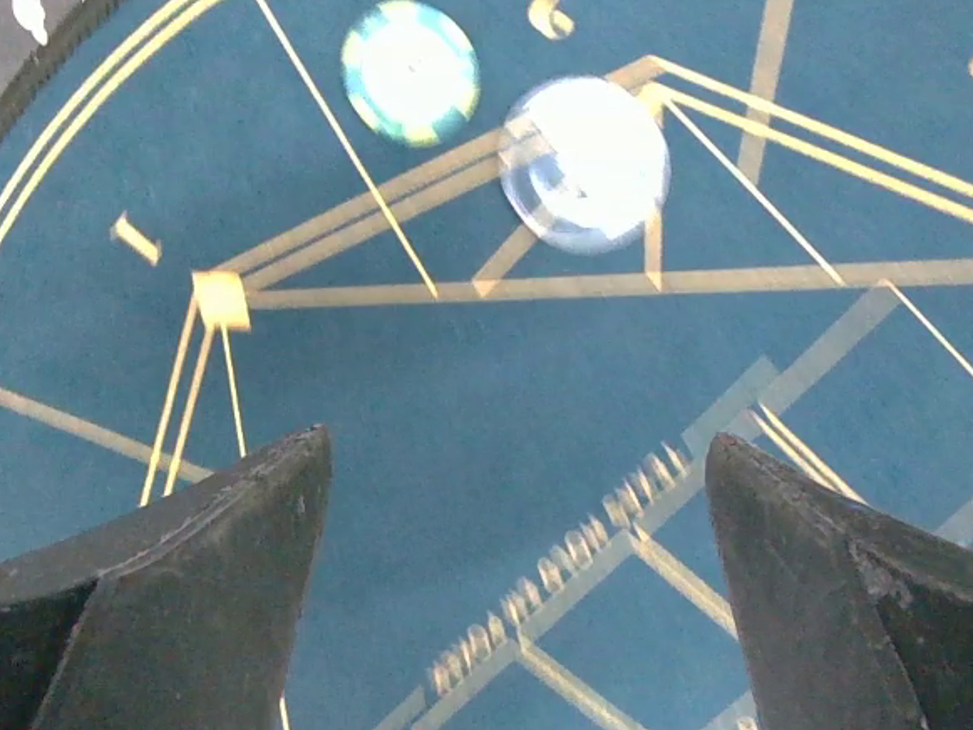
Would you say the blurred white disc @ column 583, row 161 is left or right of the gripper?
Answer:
Pretty sure it's right.
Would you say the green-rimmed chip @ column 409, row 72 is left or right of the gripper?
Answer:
Pretty sure it's left.
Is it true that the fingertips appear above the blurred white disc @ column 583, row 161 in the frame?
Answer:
No.
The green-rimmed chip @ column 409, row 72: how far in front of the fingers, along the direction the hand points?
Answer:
About 12.4 centimetres, forward only.
